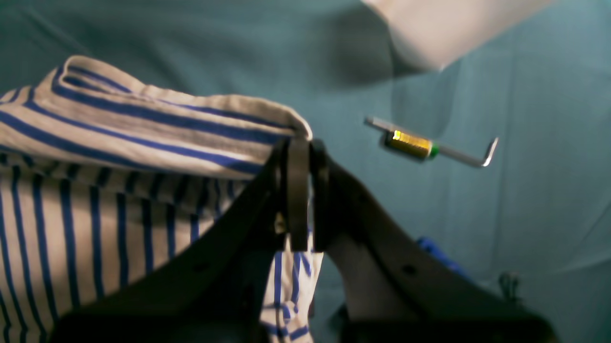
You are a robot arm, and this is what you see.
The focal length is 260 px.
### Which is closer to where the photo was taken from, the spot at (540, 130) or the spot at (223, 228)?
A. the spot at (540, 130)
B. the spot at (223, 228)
B. the spot at (223, 228)

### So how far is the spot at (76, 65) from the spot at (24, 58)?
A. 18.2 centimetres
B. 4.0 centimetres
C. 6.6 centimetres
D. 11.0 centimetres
C. 6.6 centimetres

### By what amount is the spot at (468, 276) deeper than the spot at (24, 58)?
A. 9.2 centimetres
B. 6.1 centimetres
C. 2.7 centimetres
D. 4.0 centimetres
A. 9.2 centimetres

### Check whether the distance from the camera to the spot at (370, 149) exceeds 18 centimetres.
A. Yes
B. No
A. Yes

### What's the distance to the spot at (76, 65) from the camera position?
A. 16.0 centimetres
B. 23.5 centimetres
A. 16.0 centimetres

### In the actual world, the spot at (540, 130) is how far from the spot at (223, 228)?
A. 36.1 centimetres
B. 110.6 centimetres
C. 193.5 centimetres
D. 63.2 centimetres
A. 36.1 centimetres

